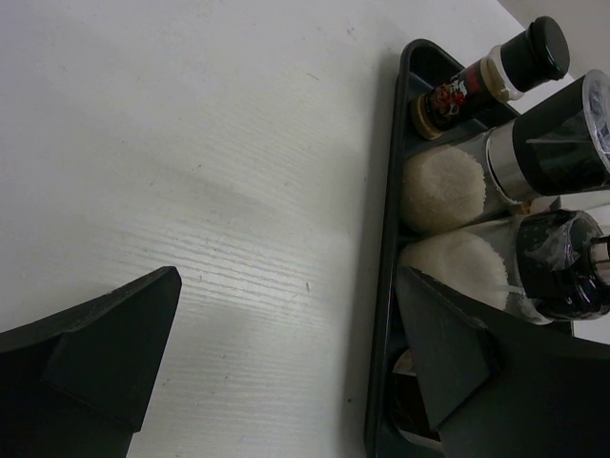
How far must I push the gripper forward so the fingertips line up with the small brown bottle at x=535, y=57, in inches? 6.0
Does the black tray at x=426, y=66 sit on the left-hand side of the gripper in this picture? No.
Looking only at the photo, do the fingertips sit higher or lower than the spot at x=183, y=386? Higher.
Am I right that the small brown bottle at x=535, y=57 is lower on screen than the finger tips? No.
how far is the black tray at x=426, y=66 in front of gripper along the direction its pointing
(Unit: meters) 0.237
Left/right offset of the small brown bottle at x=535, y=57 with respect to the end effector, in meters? right by 0.155
